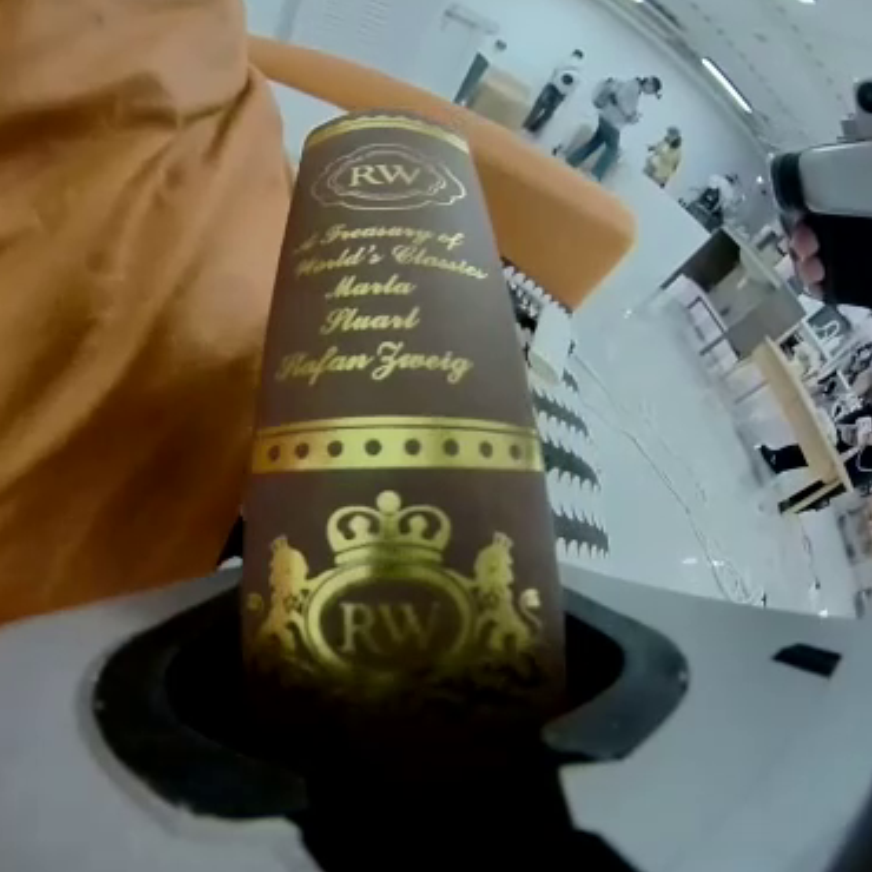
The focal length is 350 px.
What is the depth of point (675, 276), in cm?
232.5
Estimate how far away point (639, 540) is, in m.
0.818
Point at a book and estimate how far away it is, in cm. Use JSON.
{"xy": [390, 401], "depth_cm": 7.1}
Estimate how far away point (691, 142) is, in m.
3.303
